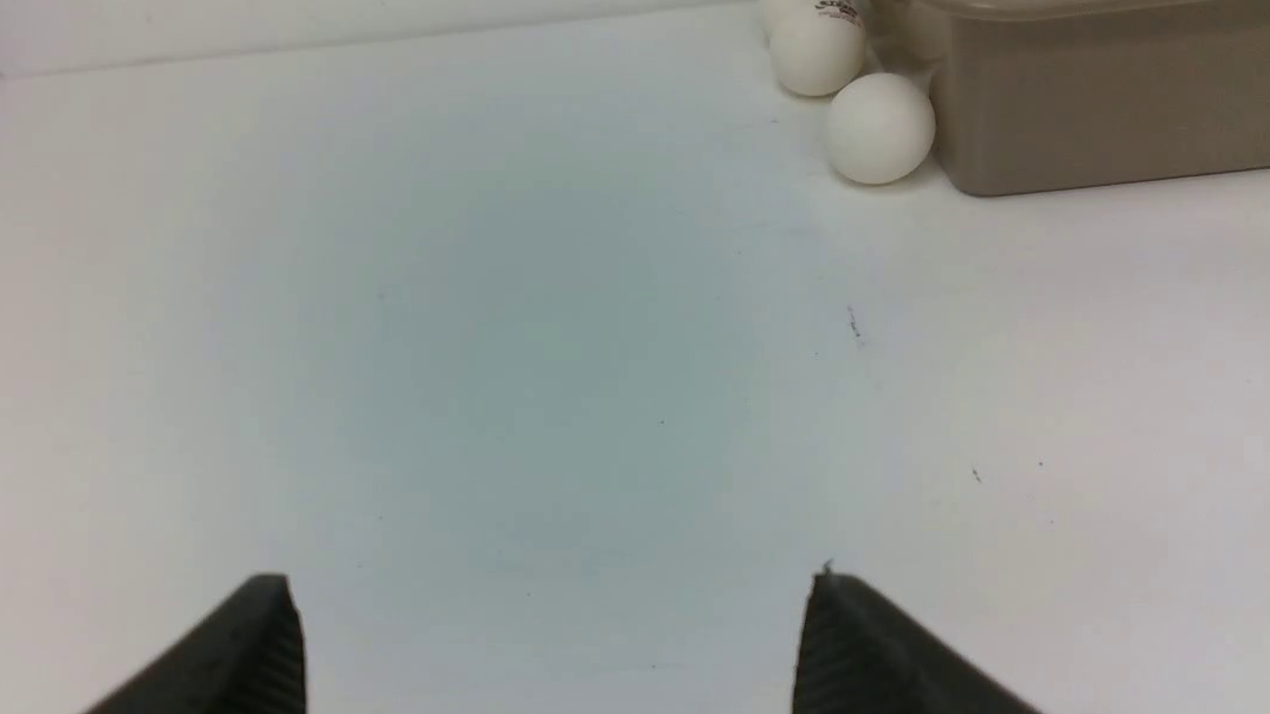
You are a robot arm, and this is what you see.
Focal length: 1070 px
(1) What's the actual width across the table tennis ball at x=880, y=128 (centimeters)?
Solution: I'd estimate 4.0 cm.
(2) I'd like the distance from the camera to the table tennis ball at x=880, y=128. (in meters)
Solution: Somewhere near 0.411 m.
